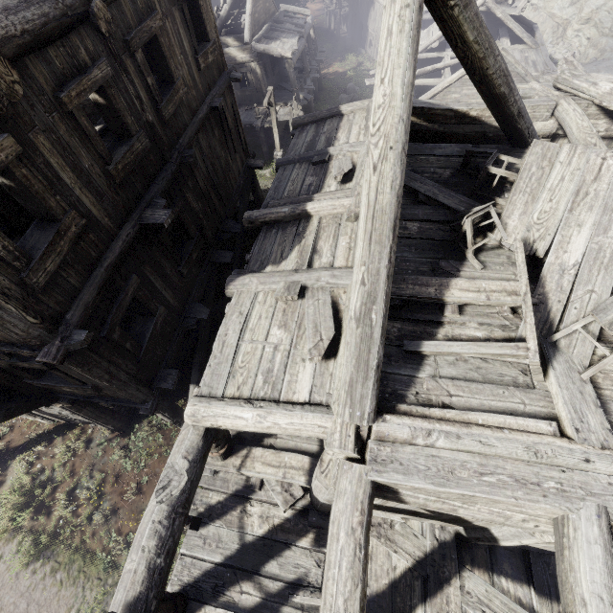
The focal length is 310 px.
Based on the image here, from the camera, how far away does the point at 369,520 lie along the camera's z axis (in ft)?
10.2

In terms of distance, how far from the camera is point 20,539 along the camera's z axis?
25.9 feet

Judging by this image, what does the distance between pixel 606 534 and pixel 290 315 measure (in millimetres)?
4116

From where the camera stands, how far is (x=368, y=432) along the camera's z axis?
361 cm

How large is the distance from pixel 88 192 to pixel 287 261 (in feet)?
11.3

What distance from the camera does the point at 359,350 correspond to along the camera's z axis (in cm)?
338

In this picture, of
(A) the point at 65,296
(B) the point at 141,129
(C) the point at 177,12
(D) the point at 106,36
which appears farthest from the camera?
(C) the point at 177,12

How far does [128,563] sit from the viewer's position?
11.8 ft

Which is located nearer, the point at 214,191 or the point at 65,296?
the point at 65,296

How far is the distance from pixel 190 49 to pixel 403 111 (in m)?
6.84

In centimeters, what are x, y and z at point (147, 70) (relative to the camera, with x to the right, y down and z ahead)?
(-311, -464, 602)

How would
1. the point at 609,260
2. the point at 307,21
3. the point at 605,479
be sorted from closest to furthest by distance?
the point at 605,479 < the point at 609,260 < the point at 307,21

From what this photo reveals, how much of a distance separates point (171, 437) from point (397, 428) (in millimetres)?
7922

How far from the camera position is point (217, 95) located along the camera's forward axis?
8.63 m

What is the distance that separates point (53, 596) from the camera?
7.18 m

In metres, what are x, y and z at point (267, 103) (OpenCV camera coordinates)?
(-2.08, -10.84, 16.41)

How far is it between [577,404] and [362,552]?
2852mm

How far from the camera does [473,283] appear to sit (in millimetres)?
4379

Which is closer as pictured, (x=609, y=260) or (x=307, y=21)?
(x=609, y=260)

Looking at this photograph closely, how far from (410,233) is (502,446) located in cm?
327

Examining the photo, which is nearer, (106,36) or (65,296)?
(65,296)

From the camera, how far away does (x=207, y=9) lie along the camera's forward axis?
311 inches

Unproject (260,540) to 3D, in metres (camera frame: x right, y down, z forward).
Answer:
(-0.84, 4.23, 5.53)
